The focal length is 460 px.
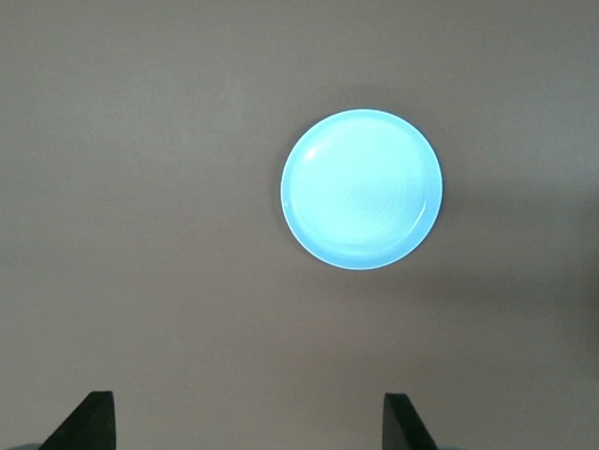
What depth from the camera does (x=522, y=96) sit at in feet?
1.74

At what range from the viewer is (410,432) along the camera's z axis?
12.4cm

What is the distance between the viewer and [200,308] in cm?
58.6

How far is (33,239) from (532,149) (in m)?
0.63

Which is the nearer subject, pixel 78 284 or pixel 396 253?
pixel 396 253

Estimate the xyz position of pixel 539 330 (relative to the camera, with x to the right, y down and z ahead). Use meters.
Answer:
(0.294, 0.130, 0.563)

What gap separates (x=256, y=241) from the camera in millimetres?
570

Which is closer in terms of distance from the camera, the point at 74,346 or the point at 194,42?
the point at 194,42

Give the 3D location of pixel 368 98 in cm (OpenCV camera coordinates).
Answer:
(7.9, -14.7, 53.9)

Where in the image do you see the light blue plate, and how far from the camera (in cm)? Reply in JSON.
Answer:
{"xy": [362, 189], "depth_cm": 54.7}

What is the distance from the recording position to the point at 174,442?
2.018ft

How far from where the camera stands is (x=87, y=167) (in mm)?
570

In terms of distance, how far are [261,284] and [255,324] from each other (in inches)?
2.15

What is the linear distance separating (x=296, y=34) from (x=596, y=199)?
39.4cm

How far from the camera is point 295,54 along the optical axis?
0.54 meters

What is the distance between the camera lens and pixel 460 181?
0.55 m

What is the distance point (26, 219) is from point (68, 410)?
27.7 cm
